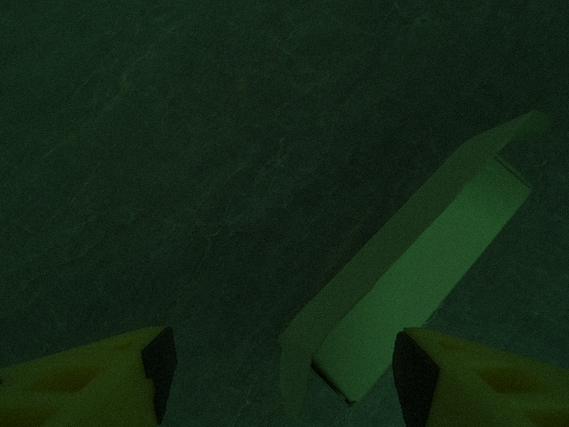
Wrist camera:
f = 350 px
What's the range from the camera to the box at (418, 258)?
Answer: I'd say 6.7 inches.
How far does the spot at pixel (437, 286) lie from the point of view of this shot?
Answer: It's roughly 6.7 inches from the lens.
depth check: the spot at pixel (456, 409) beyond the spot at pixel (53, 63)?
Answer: No
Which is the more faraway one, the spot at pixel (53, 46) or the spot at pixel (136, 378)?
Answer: Farther: the spot at pixel (53, 46)
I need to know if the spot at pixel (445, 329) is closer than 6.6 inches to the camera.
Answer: No
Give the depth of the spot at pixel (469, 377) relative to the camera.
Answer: It's roughly 2.6 inches from the lens.
